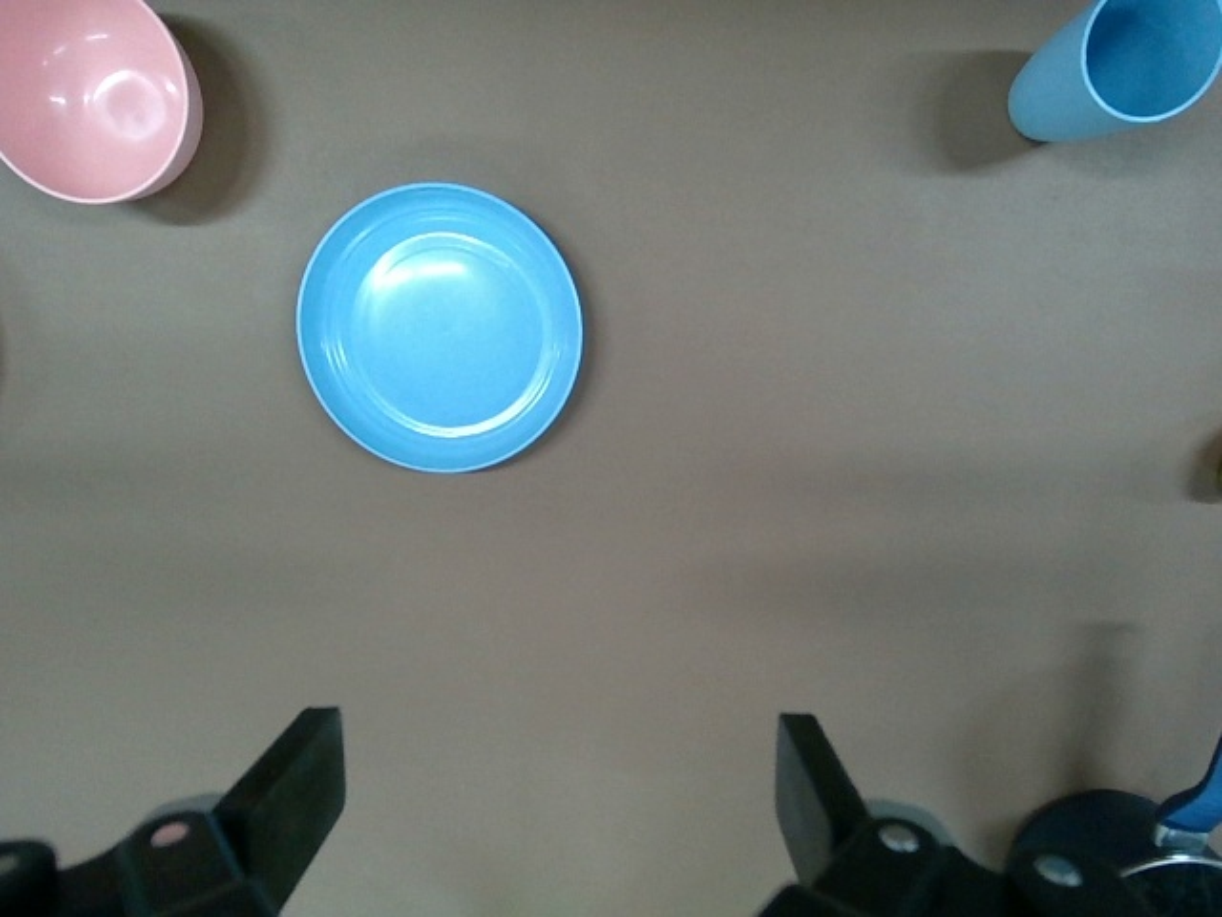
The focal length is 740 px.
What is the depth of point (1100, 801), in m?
0.586
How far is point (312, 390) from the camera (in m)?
0.546
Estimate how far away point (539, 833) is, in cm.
61.3
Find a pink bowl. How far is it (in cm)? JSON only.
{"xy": [100, 86], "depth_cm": 49.7}
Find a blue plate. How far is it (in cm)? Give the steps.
Location: (440, 314)
Endpoints: (440, 184), (440, 470)
Size in the image = 470 - 184 = 286 px
True size ~ 20.0 cm
Distance from the camera = focal length * true size / size in the image = 740 * 20.0 / 286 = 51.7 cm
